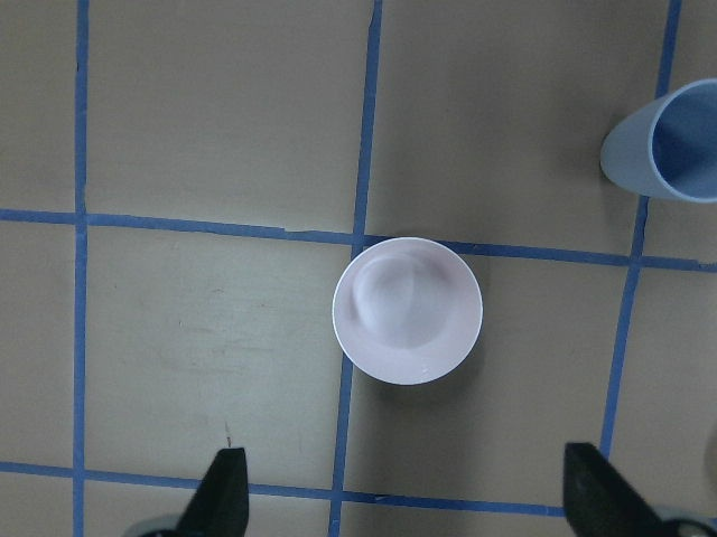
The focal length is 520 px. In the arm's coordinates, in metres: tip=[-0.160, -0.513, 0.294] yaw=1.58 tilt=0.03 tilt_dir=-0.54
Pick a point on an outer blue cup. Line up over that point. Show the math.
Outer blue cup: at (645, 162)
Going straight down, the gripper lands at: (380, 293)
Error right in the picture ≈ 0.174 m
Error up in the picture ≈ 0.103 m
Picture right, in the arm's axes = (cos(yaw), sin(yaw)) = (cos(1.58), sin(1.58)) = (-0.009, 1.000)
Picture up, in the arm's axes = (-sin(yaw), cos(yaw)) = (-1.000, -0.009)
Move = error right × picture right + error up × picture up = 0.174 × (-0.009, 1.000) + 0.103 × (-1.000, -0.009) = (-0.105, 0.173) m
New position = tip + move = (-0.160, -0.513) + (-0.105, 0.173) = (-0.265, -0.340) m
Length of the move = √((-0.105)² + 0.173²) = 0.202 m
Lined up before moving (within 0.02 m)? 0.202 ≥ 0.02, so no
